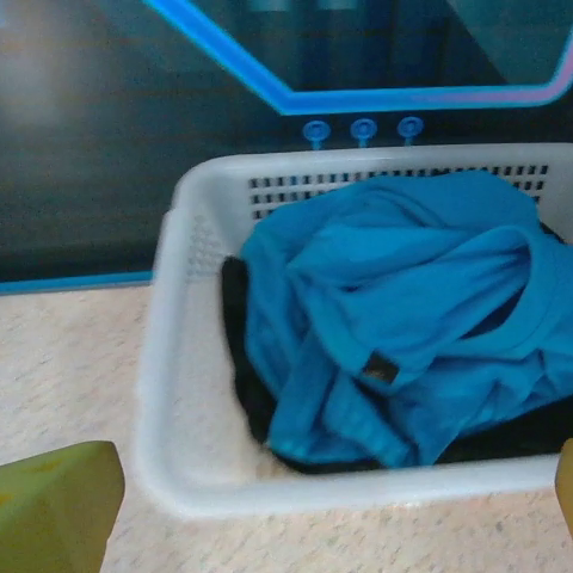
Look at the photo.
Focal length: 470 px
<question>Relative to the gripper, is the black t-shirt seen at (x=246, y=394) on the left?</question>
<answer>Yep</answer>
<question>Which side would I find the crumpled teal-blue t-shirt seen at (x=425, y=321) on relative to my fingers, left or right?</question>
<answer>right</answer>
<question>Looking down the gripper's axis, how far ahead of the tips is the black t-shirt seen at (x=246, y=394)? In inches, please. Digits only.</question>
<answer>6.8</answer>
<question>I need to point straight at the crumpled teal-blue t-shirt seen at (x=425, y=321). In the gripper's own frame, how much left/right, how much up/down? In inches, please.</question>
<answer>right 1.8, then down 1.8</answer>
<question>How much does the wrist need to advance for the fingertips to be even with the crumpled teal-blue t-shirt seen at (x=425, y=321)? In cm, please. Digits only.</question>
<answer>13.7</answer>
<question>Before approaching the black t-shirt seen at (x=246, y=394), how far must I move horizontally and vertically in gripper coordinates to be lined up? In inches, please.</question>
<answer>left 2.2, then down 4.8</answer>
